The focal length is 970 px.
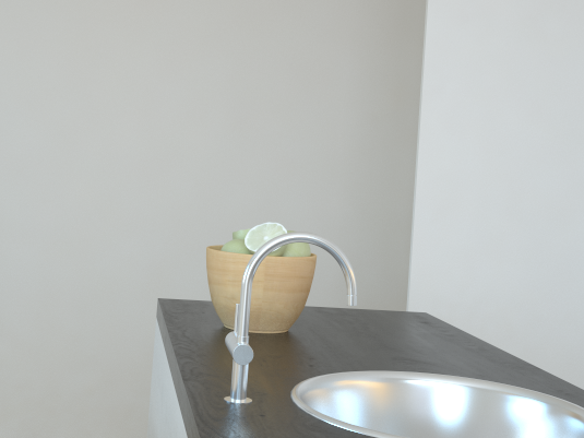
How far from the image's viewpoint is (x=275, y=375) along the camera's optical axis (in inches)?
55.5

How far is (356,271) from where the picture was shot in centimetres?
448

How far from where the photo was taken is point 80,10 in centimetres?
419

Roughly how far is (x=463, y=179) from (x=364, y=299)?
1.47 meters

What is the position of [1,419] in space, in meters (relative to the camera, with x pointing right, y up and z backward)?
(-1.25, -0.86, -4.24)

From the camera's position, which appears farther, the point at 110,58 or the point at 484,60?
the point at 110,58

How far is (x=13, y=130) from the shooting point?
13.7 ft

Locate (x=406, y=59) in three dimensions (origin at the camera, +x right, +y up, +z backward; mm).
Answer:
(534, 742, -4469)

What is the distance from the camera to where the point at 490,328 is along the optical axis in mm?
3173

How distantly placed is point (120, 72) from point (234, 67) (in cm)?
51

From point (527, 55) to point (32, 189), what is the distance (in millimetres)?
2218

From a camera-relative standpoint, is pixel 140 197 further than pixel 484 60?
Yes

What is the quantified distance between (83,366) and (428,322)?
2.57 metres

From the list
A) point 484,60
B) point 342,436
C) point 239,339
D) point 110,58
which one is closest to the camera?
point 342,436

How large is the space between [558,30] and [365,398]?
2070 millimetres

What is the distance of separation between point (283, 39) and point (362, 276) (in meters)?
1.15

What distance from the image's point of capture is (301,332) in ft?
5.91

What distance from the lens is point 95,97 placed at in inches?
166

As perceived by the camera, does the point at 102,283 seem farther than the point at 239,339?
Yes

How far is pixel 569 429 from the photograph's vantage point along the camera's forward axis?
134cm

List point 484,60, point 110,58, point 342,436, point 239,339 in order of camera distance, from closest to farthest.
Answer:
point 342,436 → point 239,339 → point 484,60 → point 110,58

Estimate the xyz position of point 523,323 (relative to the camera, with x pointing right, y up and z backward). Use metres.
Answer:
(0.74, -0.33, -3.19)

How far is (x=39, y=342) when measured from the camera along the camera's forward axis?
4.25m
